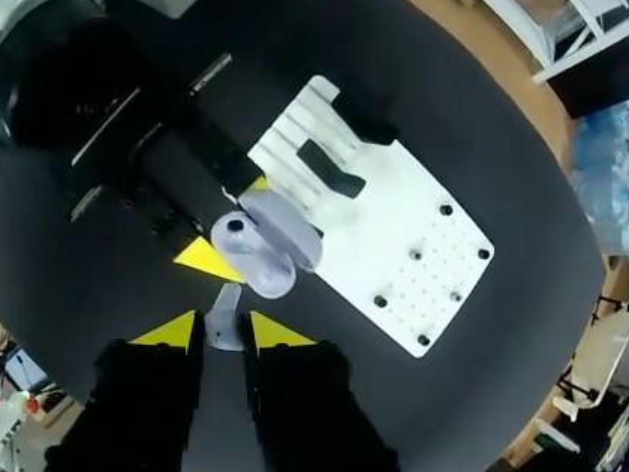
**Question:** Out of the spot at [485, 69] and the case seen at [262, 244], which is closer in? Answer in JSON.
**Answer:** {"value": "case seen at [262, 244]"}

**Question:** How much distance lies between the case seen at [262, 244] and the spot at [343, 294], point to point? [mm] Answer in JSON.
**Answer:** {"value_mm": 184}

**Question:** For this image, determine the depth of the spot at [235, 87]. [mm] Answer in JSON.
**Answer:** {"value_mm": 289}

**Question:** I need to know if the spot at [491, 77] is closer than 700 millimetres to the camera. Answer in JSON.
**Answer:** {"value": true}

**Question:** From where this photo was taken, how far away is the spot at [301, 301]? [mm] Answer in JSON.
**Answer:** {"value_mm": 318}

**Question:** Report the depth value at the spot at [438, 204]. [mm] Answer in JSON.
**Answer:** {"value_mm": 331}

